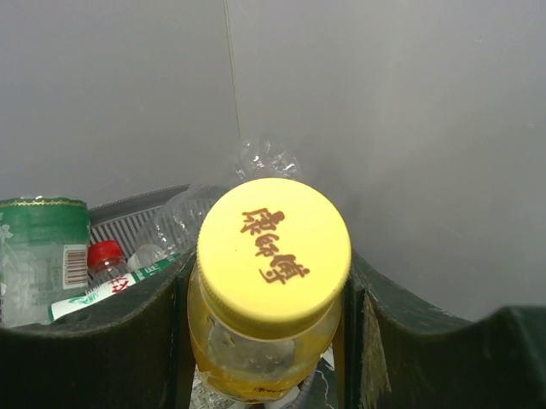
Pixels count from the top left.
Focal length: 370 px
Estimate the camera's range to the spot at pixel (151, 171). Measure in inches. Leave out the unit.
19.6
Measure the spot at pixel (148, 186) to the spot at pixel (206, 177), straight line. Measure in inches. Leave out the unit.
3.4
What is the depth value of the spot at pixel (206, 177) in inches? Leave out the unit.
22.0
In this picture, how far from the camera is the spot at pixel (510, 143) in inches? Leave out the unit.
8.5
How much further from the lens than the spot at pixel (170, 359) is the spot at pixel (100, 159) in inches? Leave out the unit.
14.0
